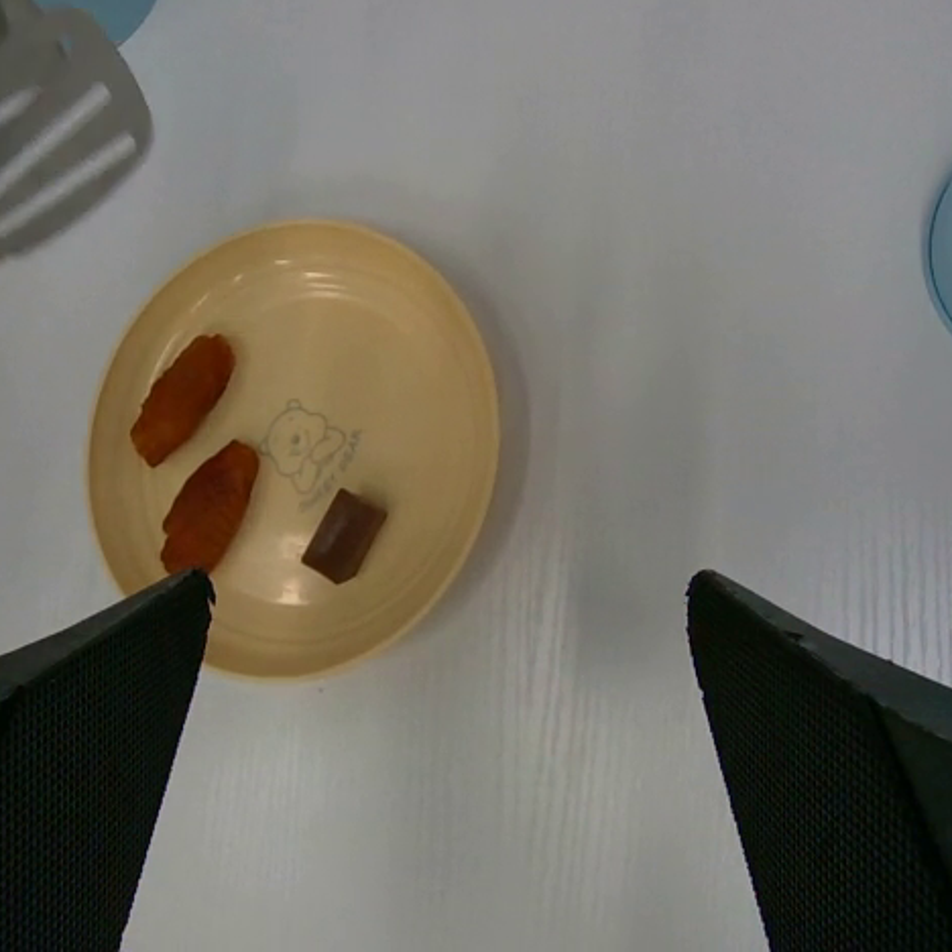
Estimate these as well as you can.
length (the brown chunk seen at (188, 391)) ... 6 cm.
the brown chunk seen at (188, 391) distance to camera ... 36 cm.
distance the brown chunk seen at (188, 391) to the yellow plate seen at (361, 391) ... 8 cm.
